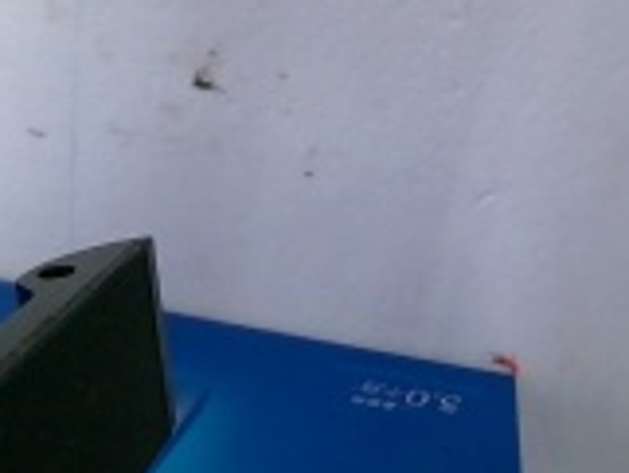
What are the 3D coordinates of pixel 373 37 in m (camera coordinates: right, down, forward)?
(0.019, -0.060, 0.256)

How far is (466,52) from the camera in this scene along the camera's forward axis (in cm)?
25.2

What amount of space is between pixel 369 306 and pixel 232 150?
0.218 ft

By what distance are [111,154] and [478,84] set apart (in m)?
0.118

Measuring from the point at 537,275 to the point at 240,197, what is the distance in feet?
0.323

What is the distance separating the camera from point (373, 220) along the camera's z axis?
27.2cm

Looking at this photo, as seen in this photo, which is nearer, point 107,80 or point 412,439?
point 412,439

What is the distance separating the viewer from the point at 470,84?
255mm

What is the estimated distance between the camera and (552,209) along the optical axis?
260mm

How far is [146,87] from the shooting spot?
274mm

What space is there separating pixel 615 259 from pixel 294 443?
117 mm

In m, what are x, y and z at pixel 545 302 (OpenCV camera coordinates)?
(0.076, 0.022, 0.269)

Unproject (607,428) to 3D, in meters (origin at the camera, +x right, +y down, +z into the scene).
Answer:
(0.100, 0.066, 0.277)

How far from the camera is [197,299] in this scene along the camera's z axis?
291mm

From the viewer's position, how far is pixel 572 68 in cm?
24.8

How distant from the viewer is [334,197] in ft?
0.893

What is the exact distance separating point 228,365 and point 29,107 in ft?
0.335

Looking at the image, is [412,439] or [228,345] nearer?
[412,439]

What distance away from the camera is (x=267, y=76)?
266 mm

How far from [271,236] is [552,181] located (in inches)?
3.61
